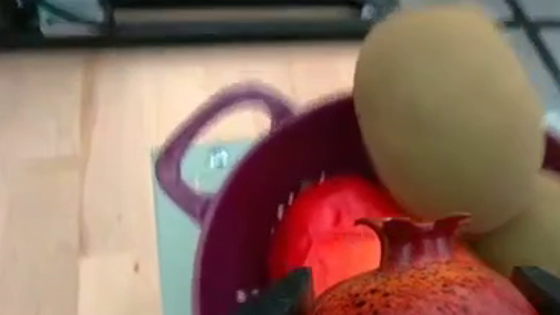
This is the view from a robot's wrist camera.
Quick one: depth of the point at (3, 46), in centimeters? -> The point at (3, 46) sits about 50.0 centimeters away.
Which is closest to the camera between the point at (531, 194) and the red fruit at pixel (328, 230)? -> The point at (531, 194), by the look of it.
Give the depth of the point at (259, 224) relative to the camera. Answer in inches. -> Approximately 6.4 inches.
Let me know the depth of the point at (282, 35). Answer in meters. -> Close to 0.548 meters.
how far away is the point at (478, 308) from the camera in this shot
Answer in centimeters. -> The depth is 7.5 centimeters.
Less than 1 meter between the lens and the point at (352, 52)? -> yes
